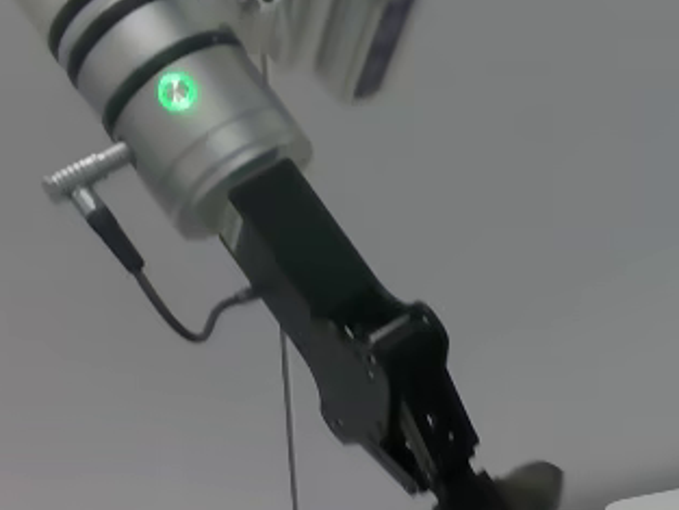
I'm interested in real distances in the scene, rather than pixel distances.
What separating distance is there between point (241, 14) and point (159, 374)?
0.32m

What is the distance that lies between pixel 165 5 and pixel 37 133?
0.29 metres

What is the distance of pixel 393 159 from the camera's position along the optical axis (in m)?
0.86

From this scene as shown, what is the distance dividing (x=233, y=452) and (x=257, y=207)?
36.5 cm

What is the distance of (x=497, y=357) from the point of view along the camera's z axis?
89.7 cm

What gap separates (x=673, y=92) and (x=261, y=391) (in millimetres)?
365

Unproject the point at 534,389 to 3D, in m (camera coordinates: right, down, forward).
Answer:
(0.137, 0.094, 0.909)

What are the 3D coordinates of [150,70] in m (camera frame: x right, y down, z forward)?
(-0.070, -0.069, 0.504)

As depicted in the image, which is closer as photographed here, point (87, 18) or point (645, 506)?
point (87, 18)

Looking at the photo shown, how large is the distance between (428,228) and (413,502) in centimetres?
18.5

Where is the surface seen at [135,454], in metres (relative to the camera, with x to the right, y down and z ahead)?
(-0.125, 0.123, 0.811)

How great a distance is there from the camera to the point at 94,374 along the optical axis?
2.628 ft

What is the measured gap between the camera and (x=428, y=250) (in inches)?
34.39

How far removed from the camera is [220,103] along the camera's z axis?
50.4 centimetres

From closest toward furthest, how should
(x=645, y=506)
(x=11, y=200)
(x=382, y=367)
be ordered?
(x=382, y=367)
(x=11, y=200)
(x=645, y=506)

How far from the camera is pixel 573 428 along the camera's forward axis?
0.92m

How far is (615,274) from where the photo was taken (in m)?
0.93

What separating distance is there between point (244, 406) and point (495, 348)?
18.2cm

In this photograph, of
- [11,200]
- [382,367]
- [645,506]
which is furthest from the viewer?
[645,506]

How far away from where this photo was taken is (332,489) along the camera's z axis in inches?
33.80

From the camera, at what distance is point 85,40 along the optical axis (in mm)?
507

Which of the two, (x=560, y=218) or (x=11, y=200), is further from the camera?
(x=560, y=218)

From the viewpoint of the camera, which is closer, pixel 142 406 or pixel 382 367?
pixel 382 367
